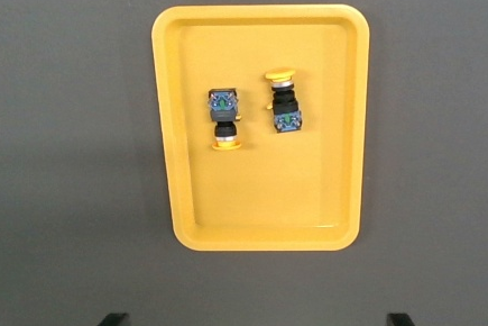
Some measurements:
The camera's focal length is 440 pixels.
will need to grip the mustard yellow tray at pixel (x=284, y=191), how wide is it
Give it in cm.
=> 27 centimetres
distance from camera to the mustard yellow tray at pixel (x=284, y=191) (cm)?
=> The camera is 63 centimetres from the mustard yellow tray at pixel (x=284, y=191).
